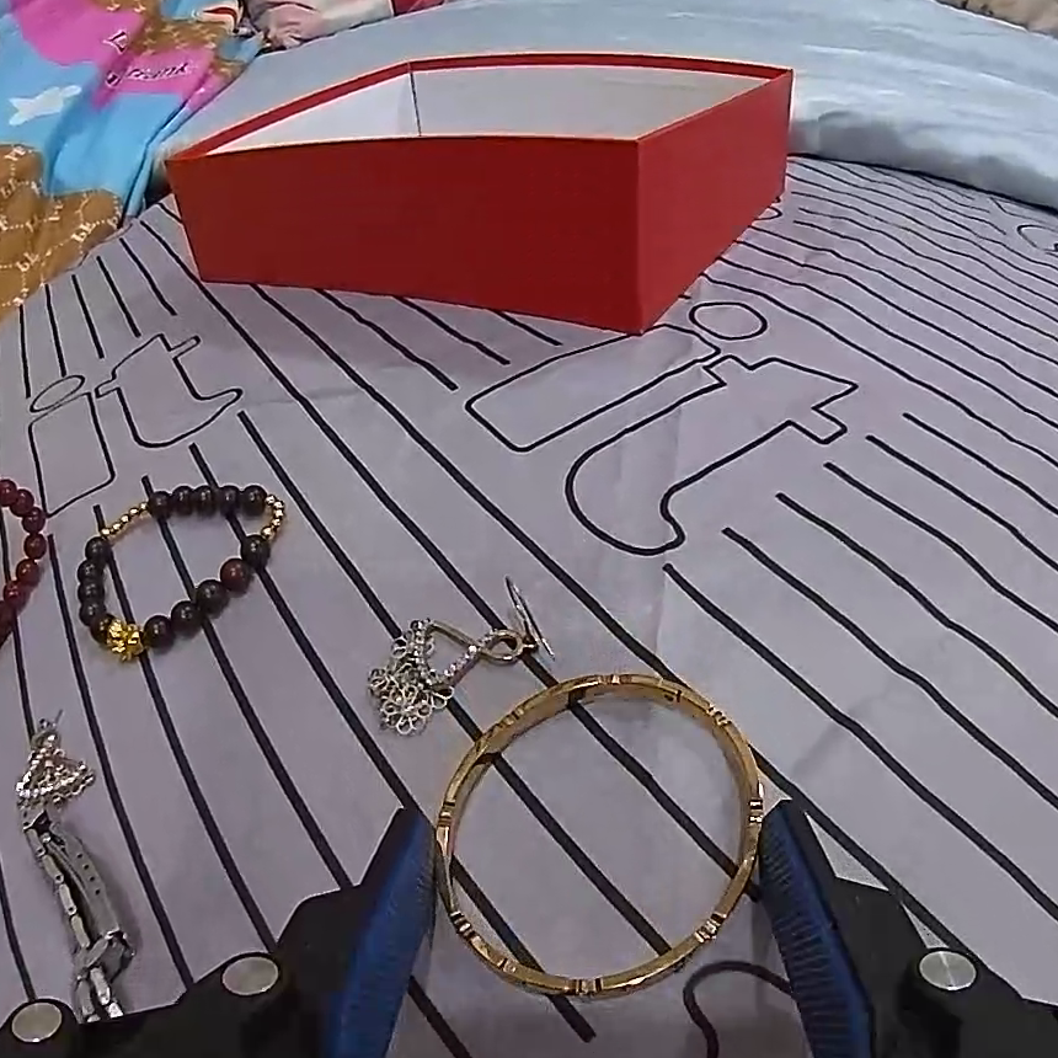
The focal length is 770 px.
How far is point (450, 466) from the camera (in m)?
0.194
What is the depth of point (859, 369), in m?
0.216
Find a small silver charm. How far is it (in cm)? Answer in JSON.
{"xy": [406, 685], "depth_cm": 15.4}
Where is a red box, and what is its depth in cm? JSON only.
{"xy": [549, 186], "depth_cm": 19.9}
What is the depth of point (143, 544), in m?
0.185
